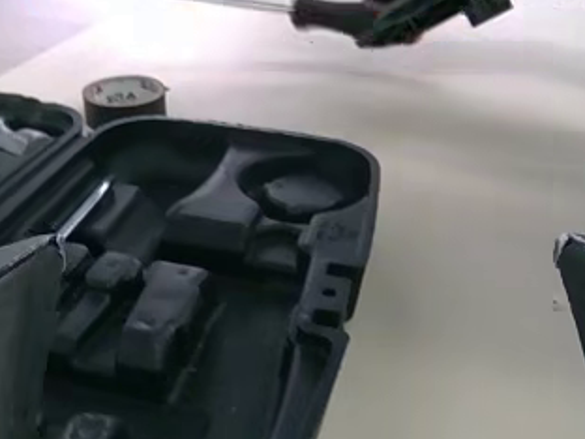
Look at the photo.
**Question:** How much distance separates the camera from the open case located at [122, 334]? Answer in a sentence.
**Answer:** The open case located at [122, 334] is at a depth of 23.0 centimeters.

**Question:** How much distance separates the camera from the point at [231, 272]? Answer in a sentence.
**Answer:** The point at [231, 272] is at a depth of 28.4 centimeters.

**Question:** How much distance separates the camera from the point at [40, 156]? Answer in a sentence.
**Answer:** The point at [40, 156] is at a depth of 32.5 centimeters.

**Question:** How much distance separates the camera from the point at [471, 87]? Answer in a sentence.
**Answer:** The point at [471, 87] is at a depth of 47.9 centimeters.

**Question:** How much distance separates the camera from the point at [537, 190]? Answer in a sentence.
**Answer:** The point at [537, 190] is at a depth of 37.3 centimeters.

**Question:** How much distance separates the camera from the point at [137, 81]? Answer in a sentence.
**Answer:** The point at [137, 81] is at a depth of 44.7 centimeters.

